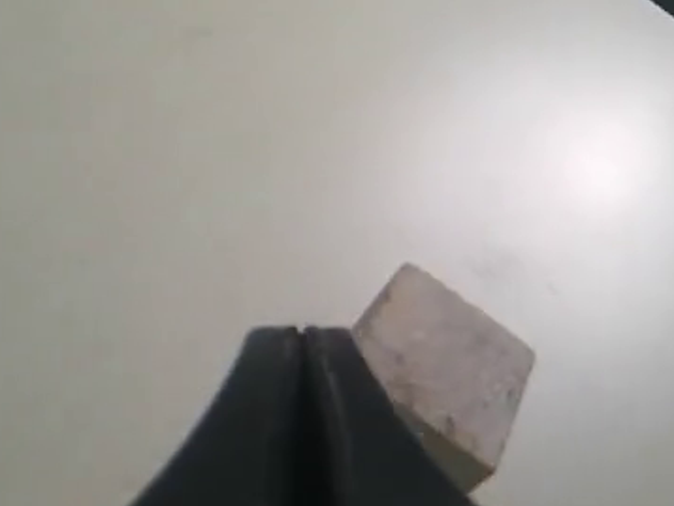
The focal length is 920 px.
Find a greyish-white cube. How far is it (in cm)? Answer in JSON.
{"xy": [450, 369], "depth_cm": 21.1}
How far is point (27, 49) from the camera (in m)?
0.548
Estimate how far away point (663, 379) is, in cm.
57.0
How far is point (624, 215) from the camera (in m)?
0.664
